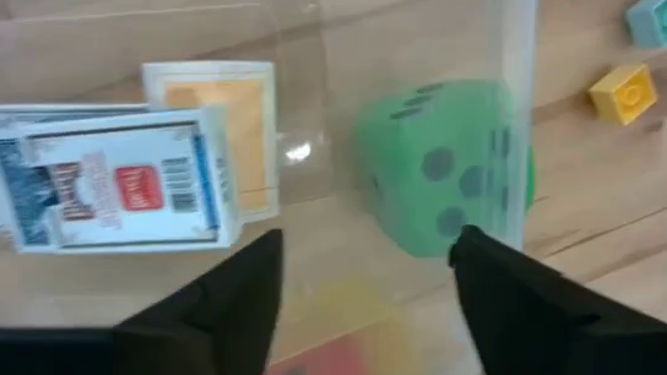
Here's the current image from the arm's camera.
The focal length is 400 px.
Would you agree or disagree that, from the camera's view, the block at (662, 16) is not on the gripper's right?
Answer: Disagree
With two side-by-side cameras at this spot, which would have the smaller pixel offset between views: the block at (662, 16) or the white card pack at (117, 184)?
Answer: The block
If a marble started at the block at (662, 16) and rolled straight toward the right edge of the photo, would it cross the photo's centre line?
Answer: No
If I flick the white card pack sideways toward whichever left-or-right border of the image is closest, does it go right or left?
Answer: Left
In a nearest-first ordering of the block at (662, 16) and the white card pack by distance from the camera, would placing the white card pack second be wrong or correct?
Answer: Wrong
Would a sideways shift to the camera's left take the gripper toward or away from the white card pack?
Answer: Toward
